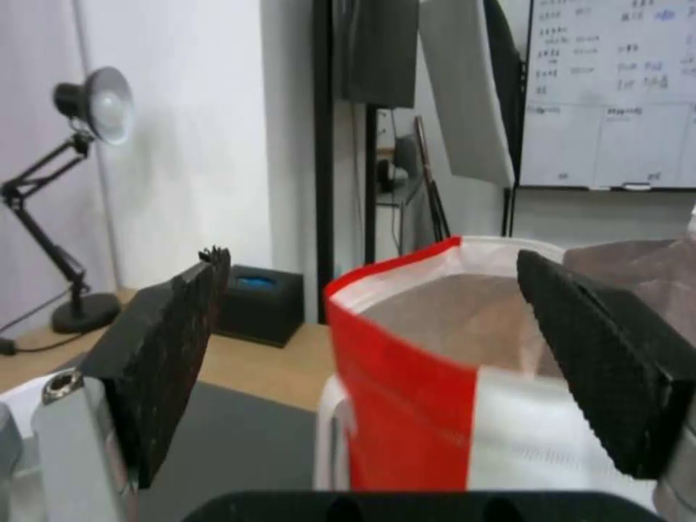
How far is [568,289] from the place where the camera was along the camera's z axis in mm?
100

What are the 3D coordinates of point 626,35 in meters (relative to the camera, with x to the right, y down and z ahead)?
(1.717, -1.037, 2.161)

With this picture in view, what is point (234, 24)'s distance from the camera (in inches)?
30.64

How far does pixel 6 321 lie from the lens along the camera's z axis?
89.0cm

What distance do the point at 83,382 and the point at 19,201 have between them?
1044mm

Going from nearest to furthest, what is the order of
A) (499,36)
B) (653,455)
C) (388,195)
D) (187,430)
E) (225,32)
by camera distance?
(653,455)
(187,430)
(225,32)
(499,36)
(388,195)

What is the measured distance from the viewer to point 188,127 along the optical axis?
0.872 metres

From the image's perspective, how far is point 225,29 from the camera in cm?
78.8

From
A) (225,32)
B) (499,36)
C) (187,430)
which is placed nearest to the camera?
(187,430)

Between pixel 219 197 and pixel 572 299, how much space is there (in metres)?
0.893

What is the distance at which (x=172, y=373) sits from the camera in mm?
91

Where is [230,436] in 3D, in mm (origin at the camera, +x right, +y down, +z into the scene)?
(-196, 220, 576)

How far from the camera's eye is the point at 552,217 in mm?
2639

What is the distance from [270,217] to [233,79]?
25.2 cm

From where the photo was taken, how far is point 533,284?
0.390ft

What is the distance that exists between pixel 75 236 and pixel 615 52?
2895 millimetres

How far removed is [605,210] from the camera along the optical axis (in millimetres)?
2521

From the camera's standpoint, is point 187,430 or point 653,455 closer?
point 653,455

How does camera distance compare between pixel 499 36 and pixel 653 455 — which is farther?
pixel 499 36

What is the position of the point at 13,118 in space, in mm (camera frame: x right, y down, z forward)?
(-824, -258, 856)

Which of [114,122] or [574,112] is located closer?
[114,122]

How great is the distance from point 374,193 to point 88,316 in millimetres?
1017

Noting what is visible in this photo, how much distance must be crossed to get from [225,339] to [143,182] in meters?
0.424
